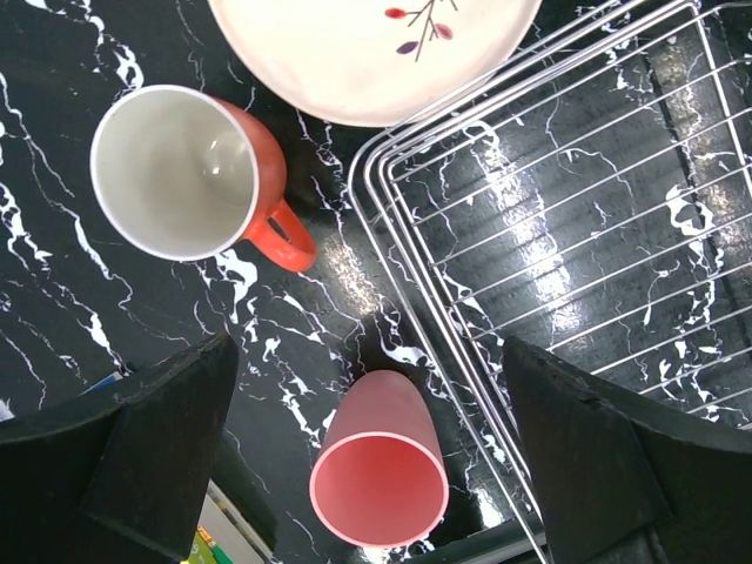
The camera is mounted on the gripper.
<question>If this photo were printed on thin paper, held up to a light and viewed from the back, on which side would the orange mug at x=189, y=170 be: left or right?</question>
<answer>Right</answer>
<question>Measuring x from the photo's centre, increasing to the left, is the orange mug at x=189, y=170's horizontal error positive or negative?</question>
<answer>Positive</answer>
